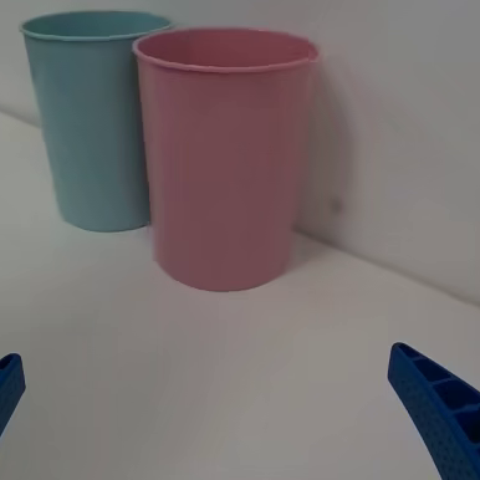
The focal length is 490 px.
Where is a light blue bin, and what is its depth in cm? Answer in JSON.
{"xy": [85, 81], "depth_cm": 47.2}
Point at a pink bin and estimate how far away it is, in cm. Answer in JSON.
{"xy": [224, 131], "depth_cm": 39.4}
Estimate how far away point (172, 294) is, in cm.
47.9
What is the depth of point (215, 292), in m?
0.48
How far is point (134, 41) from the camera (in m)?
0.44
